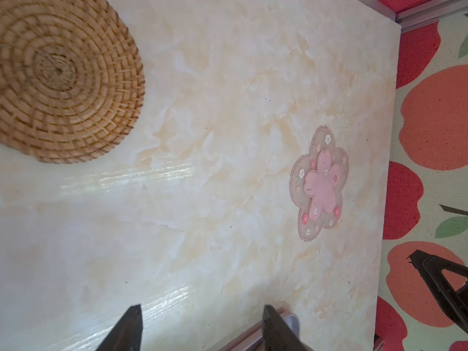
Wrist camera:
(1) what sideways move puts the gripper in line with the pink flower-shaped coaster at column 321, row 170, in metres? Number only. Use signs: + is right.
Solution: 0.180
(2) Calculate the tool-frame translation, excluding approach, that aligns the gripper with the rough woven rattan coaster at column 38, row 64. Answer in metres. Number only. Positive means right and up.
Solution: -0.096, 0.089
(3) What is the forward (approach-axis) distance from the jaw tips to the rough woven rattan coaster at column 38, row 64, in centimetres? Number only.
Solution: 9.0
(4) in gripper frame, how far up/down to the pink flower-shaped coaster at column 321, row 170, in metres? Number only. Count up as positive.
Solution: -0.039
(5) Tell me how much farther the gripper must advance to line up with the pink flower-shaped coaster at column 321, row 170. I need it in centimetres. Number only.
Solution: 24.3
